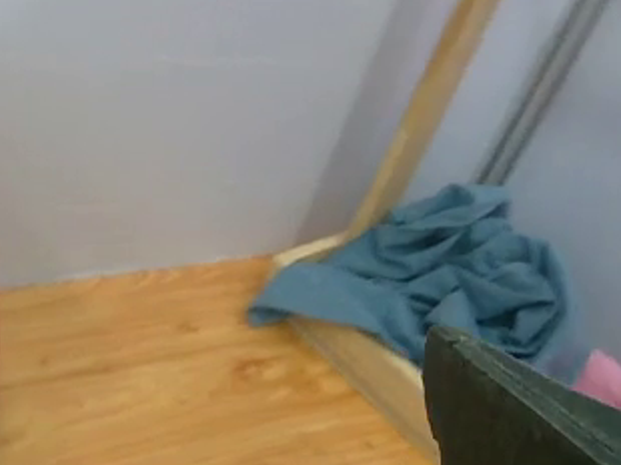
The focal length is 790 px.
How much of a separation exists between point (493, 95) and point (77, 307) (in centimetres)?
53.2

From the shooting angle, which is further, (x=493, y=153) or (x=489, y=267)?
(x=493, y=153)

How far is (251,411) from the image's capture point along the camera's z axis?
2.241 feet

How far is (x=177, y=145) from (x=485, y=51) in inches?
14.47

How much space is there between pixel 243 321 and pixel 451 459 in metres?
0.65

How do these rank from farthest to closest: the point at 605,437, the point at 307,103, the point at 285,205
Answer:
the point at 285,205
the point at 307,103
the point at 605,437

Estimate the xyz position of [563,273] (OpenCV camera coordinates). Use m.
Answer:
(0.245, 0.040, 0.809)

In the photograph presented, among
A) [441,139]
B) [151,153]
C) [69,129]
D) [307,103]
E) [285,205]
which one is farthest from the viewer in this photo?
[441,139]

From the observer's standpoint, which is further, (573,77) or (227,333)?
(573,77)

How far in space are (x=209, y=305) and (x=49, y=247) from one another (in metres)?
0.17

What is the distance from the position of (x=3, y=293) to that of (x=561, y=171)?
25.27 inches

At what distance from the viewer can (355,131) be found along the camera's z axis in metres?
0.84

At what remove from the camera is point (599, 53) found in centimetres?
90.8

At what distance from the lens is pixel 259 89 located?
2.383 ft

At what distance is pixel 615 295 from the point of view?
919 mm

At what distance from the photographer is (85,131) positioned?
0.64 m

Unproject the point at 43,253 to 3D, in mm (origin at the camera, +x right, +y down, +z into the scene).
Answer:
(-246, 19, 696)

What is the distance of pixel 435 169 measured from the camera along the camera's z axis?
37.99 inches

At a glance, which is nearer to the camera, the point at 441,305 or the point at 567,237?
the point at 441,305

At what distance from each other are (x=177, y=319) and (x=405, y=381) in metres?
0.22

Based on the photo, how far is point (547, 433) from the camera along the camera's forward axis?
102 mm

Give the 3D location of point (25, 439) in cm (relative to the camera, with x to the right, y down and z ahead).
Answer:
(-21.7, 15.9, 57.2)

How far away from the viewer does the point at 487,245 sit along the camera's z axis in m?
0.84
